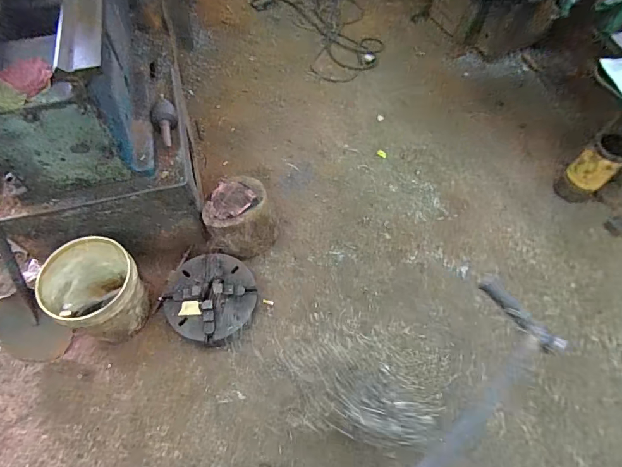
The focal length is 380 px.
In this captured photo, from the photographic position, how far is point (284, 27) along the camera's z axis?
238.7 cm

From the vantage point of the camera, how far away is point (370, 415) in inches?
40.06

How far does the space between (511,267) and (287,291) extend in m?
0.899

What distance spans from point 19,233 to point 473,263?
1664 mm

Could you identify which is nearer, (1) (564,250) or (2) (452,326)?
(2) (452,326)

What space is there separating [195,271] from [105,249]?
34.0cm

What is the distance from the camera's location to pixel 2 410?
120.4 centimetres

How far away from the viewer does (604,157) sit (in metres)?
1.589

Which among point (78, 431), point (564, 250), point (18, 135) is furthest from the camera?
point (564, 250)

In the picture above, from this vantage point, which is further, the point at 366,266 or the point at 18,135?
the point at 366,266

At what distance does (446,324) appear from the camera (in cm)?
146.0

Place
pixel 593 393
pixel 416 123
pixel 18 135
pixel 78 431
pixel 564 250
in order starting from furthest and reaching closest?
pixel 416 123 → pixel 564 250 → pixel 593 393 → pixel 78 431 → pixel 18 135

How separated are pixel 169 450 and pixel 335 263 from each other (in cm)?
87.5

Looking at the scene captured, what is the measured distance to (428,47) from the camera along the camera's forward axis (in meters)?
2.262

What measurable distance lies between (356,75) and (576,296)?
4.889 feet

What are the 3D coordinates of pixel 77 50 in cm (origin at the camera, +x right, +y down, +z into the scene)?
(-59.5, -46.6, 91.2)

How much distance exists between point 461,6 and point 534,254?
1385 millimetres

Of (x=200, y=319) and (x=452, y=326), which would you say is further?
(x=452, y=326)

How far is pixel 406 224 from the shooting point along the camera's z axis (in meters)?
1.659

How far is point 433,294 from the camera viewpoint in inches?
59.44

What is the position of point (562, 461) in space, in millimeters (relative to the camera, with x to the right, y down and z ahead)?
(770, 705, 1263)

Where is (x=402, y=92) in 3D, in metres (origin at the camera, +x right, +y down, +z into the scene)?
(0.485, -0.758, 2.102)

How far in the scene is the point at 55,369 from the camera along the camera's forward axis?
1.293 m
